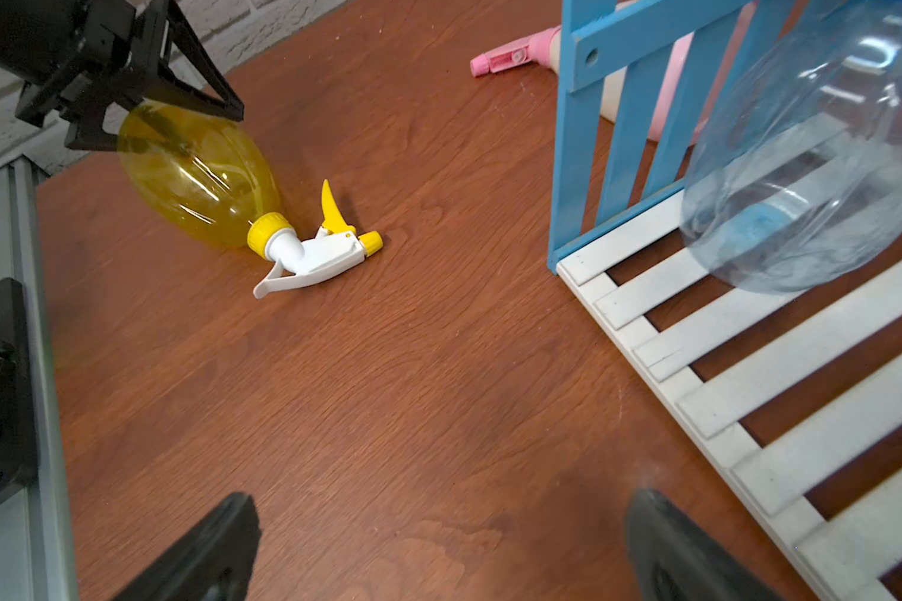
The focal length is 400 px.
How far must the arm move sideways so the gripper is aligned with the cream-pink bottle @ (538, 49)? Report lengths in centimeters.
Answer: right by 8.2 cm
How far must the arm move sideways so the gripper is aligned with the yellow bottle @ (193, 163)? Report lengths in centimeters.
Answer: left by 18.0 cm
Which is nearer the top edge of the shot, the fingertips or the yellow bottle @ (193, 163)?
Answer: the yellow bottle @ (193, 163)
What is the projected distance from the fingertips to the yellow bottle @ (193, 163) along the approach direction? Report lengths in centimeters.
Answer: 22.6 cm
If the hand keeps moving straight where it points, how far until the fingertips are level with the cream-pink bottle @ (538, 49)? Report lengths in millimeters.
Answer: 354 mm
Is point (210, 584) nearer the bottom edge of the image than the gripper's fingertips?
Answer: yes
